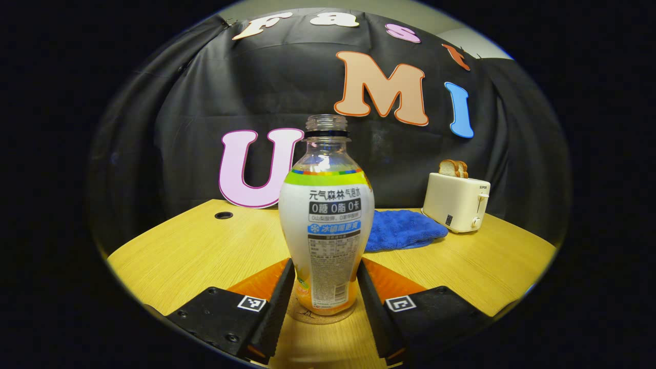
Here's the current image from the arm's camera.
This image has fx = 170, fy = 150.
Judging from the image, how far is the bottle near (326, 220) from the spot at (402, 242)?
[1] 0.552 meters
[2] 0.385 meters
[3] 0.791 meters
[4] 0.268 meters
Answer: [4]
Judging from the image, how far is the spot at (262, 265) from the spot at (288, 134)?
[1] 0.422 meters
[2] 0.197 meters
Answer: [1]
Judging from the image, how far is the spot at (330, 255) from the spot at (260, 274)?
[1] 0.063 meters
[2] 0.033 meters
[3] 0.017 meters
Answer: [1]
Judging from the image, how far is the spot at (320, 161) from the spot at (243, 217)?
[1] 0.395 meters
[2] 0.070 meters
[3] 0.222 meters
[4] 0.125 meters
Answer: [1]
